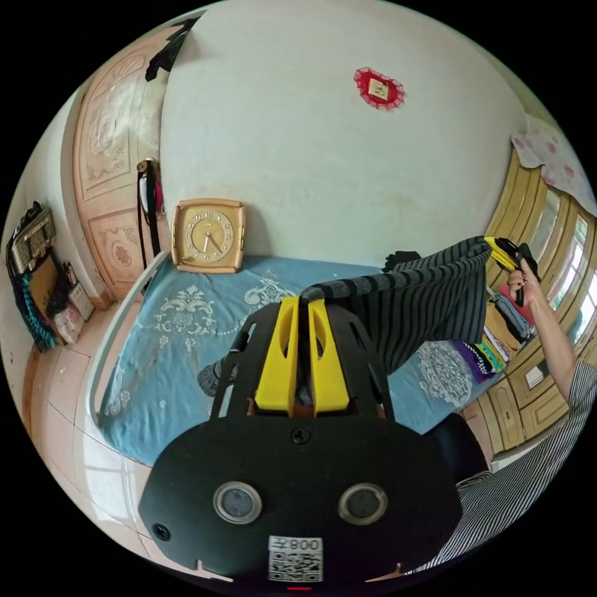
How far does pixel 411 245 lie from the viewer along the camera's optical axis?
120.6cm

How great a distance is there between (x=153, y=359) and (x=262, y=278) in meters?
0.671

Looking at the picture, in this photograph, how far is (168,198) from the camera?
70.4 cm

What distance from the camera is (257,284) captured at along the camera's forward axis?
3.007ft

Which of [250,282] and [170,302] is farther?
[250,282]

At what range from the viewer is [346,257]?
47.53 inches

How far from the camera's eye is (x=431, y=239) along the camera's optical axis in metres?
1.174

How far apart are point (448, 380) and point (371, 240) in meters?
1.011

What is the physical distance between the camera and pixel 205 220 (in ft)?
2.646

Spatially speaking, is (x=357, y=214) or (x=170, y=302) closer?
(x=170, y=302)

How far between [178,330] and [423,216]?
67.03 inches

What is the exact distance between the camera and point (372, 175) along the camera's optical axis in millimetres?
817

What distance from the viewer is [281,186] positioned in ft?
2.673

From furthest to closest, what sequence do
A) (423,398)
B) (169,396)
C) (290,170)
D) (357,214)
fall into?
(357,214)
(290,170)
(423,398)
(169,396)

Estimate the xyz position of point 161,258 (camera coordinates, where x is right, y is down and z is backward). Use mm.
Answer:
(-783, -259, -786)

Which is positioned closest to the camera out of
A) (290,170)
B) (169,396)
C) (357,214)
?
(169,396)

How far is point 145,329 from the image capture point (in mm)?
583

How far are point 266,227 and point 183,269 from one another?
545 mm

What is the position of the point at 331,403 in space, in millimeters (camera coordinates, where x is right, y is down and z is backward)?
(12, 39, -61)

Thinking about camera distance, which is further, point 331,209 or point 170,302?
point 331,209

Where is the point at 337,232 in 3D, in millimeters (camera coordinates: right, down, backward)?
(245, -464, -1061)

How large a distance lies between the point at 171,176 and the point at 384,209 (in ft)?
4.244

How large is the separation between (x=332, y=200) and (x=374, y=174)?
0.317m
